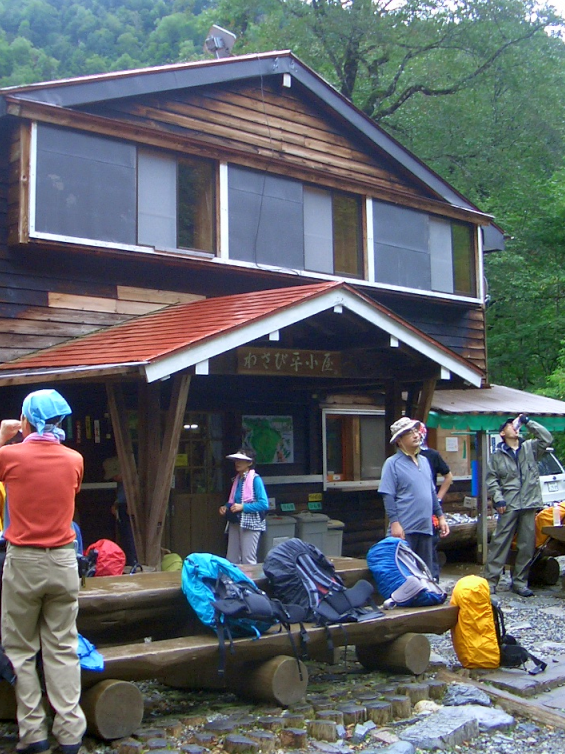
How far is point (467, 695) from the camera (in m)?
6.531
